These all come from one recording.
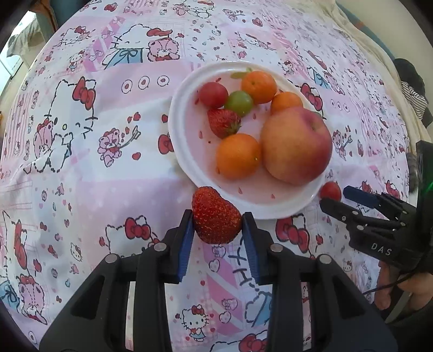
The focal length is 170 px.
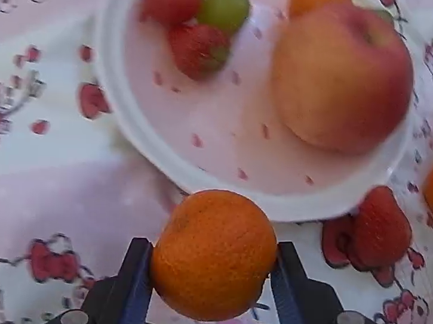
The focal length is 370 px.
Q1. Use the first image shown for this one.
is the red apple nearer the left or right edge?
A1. Right

